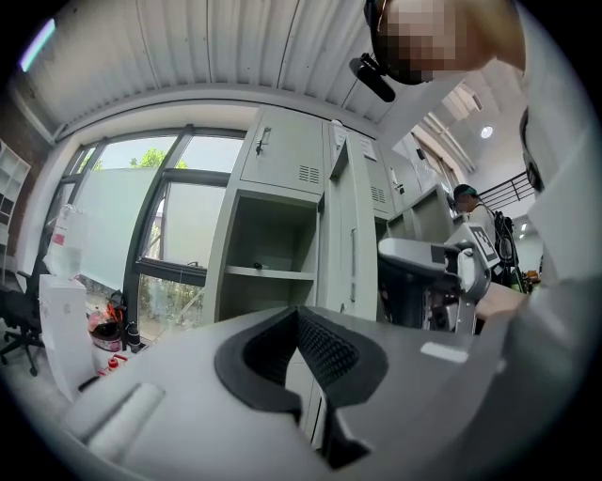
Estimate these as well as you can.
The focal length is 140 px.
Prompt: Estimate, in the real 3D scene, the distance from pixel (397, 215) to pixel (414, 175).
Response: 19.8 inches

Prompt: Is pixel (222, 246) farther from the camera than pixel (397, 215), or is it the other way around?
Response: Pixel (397, 215)

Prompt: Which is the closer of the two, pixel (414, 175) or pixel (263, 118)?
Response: Pixel (263, 118)

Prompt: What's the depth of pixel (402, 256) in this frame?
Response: 4.9 inches

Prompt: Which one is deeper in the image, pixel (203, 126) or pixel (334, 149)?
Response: Pixel (203, 126)

